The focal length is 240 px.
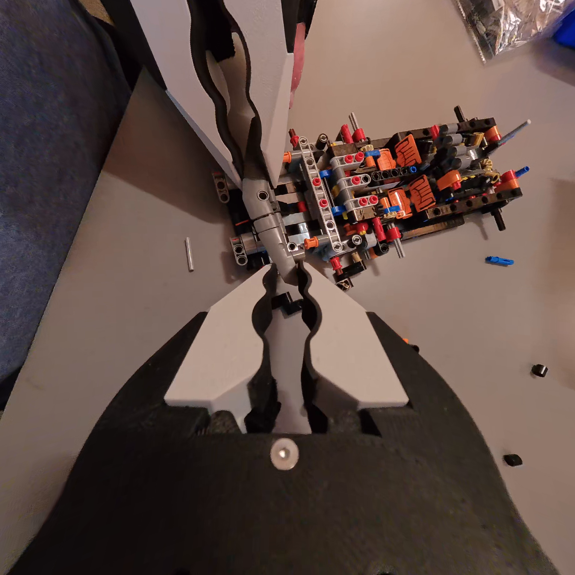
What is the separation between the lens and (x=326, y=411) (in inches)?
2.88

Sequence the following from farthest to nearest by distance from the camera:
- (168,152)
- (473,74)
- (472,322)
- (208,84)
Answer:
(473,74) > (472,322) > (168,152) > (208,84)

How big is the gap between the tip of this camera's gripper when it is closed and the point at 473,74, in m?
0.300

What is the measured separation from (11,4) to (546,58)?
0.471m

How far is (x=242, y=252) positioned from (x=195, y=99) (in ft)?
0.279

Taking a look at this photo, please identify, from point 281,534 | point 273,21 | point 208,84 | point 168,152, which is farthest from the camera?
point 168,152

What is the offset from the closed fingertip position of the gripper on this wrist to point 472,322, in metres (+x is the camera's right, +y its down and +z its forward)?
(0.158, 0.044, 0.054)

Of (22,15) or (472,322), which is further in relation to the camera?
(472,322)

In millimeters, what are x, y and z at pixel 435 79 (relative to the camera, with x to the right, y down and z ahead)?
(147, -207, 241)

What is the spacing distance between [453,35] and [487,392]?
356 mm

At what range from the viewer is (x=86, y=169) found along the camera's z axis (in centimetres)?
16.1

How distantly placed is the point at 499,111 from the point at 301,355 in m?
0.320

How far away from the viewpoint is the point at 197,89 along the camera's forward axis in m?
0.123

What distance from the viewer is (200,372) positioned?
7.0 centimetres

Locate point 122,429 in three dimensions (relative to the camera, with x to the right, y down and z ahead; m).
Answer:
(-0.039, 0.033, 0.057)

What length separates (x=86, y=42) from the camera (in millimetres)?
154

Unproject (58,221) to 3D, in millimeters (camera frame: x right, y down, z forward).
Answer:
(-139, -40, 147)

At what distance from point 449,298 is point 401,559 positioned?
20.9 centimetres

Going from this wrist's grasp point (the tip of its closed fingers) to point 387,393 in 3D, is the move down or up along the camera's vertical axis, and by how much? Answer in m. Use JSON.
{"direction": "down", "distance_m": 0.044}

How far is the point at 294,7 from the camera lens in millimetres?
104

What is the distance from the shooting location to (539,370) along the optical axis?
0.665ft

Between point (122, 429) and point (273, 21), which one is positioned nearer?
point (122, 429)

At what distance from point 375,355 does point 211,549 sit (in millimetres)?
58

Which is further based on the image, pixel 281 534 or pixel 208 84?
pixel 208 84

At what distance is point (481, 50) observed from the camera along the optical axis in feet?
0.835

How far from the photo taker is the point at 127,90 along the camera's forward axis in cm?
18.8

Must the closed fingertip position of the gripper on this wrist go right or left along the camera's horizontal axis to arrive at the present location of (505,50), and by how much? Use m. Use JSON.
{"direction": "right", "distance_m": 0.227}
